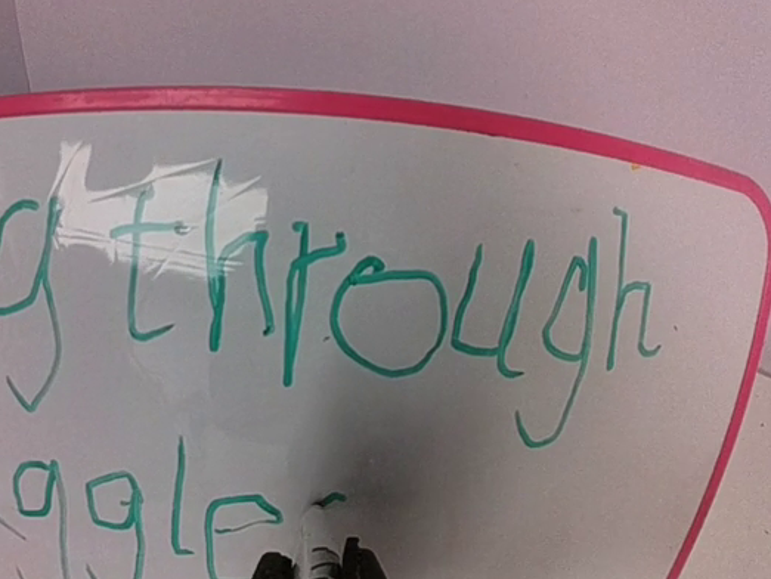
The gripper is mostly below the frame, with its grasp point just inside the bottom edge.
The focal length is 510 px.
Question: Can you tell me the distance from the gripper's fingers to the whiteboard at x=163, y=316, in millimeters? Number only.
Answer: 73

